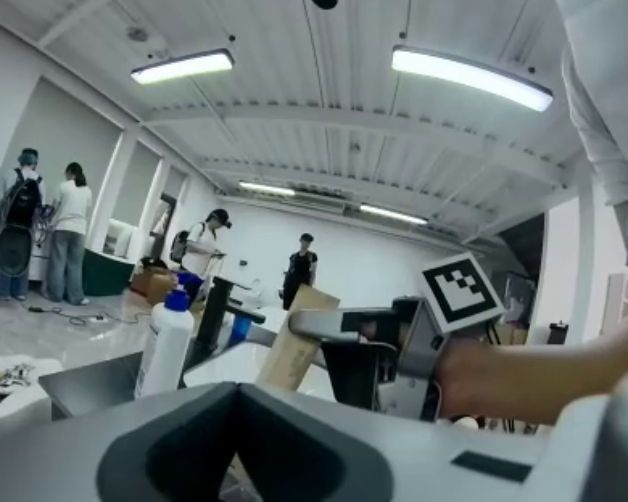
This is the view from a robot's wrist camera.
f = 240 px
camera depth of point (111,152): 261 cm.
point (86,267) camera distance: 203 cm.
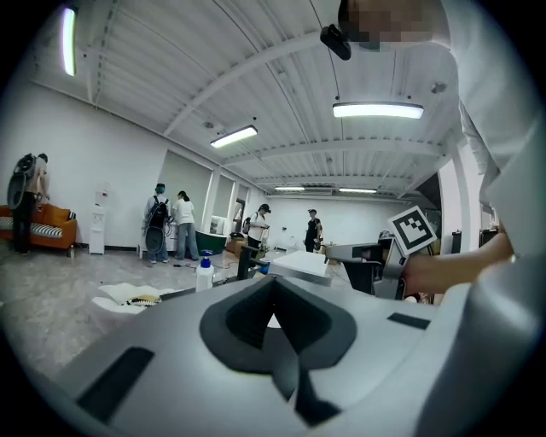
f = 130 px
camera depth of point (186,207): 236 cm.
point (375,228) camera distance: 365 cm.
